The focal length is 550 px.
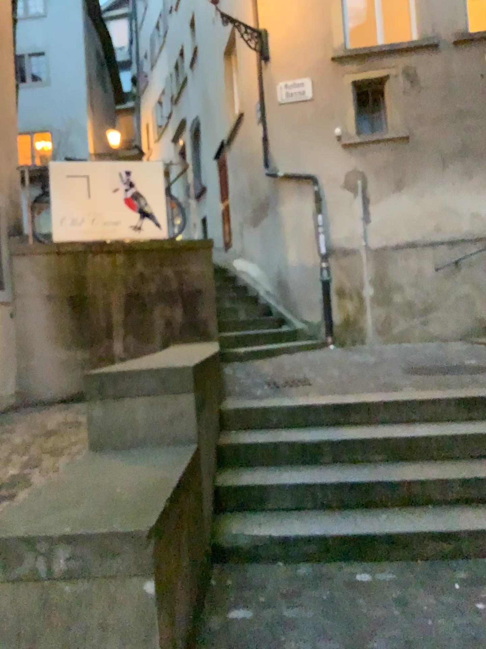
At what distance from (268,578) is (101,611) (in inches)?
49.4

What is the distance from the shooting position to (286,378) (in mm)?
4668

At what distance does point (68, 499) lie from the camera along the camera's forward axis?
1712mm

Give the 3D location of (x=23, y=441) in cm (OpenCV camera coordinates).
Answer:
(-156, 88, 388)

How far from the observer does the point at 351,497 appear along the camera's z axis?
2.90 meters

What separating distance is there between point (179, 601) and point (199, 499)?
3.15 ft

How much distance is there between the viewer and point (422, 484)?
2924 millimetres

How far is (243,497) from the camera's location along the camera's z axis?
2961 mm

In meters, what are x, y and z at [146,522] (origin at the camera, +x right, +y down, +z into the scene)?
(-0.26, 0.56, 1.50)

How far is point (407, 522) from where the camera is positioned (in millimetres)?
2705

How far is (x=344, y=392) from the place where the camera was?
3822mm

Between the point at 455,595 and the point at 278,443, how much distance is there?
1.28 metres

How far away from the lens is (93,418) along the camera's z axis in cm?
240

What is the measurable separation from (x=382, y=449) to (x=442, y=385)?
2.94 feet

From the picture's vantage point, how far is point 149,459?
2154mm

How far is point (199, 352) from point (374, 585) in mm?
1577

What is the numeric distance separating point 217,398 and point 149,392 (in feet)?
3.71

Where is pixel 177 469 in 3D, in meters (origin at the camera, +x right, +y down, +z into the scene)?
(-0.23, 0.55, 1.97)
